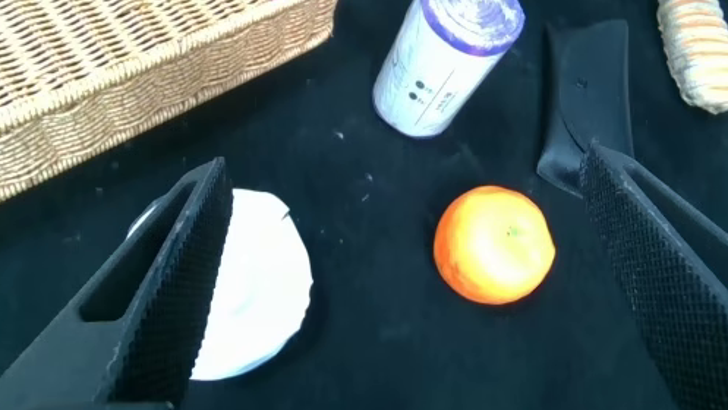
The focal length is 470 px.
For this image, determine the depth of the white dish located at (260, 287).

Maybe 10.1 in.

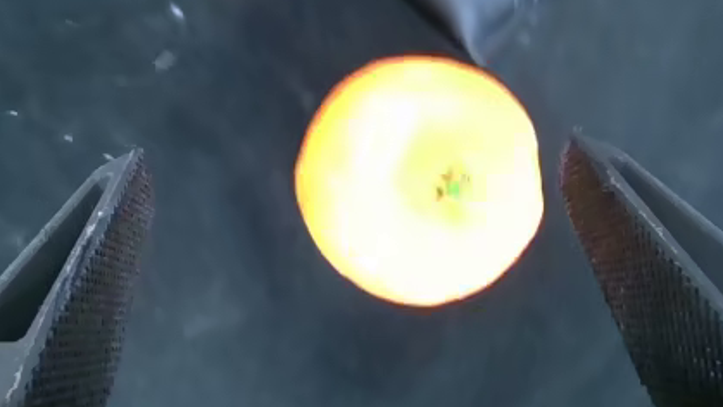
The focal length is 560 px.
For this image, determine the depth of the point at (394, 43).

Maybe 7.7 in.

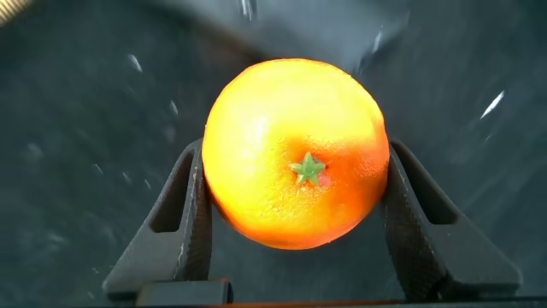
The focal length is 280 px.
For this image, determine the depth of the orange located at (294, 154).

Maybe 3.2 in.

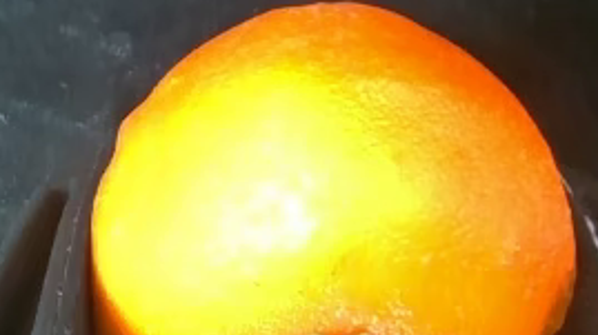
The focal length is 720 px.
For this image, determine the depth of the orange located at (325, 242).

Maybe 3.3 in.

